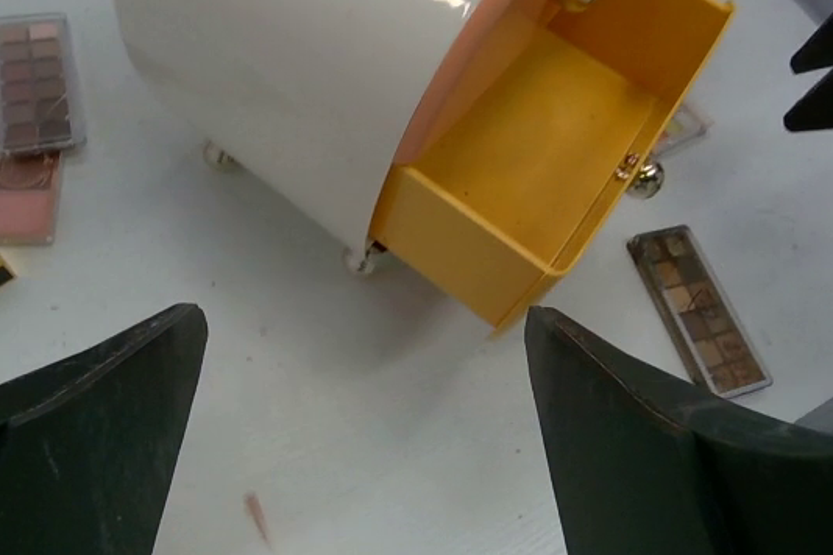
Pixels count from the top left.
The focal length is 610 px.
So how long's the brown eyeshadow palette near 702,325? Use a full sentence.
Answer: Taking its longest dimension, the brown eyeshadow palette near 702,325 measures about 5.0 in.
